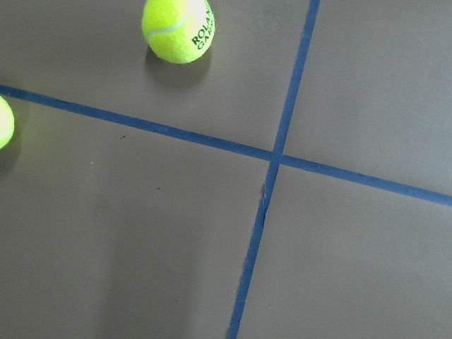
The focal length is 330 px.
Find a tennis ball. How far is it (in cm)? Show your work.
Location: (178, 27)
Endpoints: (143, 31), (214, 31)
Size in the image = 214 - 143 = 71 px
Physical size ~ 6.5 cm
Depth = focal length * physical size / size in the image = 330 * 6.5 / 71 = 30.2 cm
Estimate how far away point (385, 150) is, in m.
0.335
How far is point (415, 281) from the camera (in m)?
0.331
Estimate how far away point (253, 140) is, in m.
0.338
